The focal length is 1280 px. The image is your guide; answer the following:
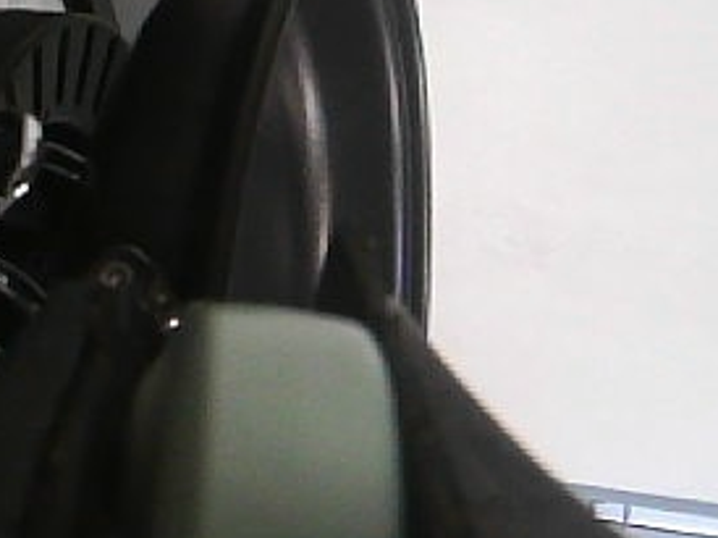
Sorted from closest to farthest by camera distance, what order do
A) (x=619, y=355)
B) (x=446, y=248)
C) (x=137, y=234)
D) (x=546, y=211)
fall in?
(x=137, y=234)
(x=546, y=211)
(x=446, y=248)
(x=619, y=355)

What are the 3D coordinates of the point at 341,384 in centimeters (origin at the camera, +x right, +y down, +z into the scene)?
(-0.1, 0.9, 9.9)

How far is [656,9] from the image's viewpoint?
1.864 ft

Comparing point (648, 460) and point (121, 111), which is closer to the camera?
point (121, 111)

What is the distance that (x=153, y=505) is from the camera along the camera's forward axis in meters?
0.092

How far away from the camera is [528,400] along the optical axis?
3.500ft

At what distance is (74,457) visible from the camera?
0.301ft

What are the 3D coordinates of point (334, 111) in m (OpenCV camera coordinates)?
(-0.005, -0.033, 0.268)

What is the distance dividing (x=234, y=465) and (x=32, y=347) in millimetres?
24

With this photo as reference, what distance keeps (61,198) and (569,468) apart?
3.460 feet

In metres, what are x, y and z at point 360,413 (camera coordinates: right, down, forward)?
(0.000, 0.010, 0.097)

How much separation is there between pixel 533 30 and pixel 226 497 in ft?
1.744

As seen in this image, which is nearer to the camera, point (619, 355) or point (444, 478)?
point (444, 478)

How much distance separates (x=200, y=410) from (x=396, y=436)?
1.5 cm

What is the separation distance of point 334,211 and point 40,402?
0.189 metres

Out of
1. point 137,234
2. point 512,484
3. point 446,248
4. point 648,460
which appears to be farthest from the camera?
point 648,460

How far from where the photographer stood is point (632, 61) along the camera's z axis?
0.610m

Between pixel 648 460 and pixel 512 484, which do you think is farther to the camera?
pixel 648 460

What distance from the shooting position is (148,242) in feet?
0.542

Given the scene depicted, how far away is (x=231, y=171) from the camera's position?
168mm

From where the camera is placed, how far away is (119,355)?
0.357ft

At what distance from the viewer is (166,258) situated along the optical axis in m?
0.163

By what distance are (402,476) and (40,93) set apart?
0.136m
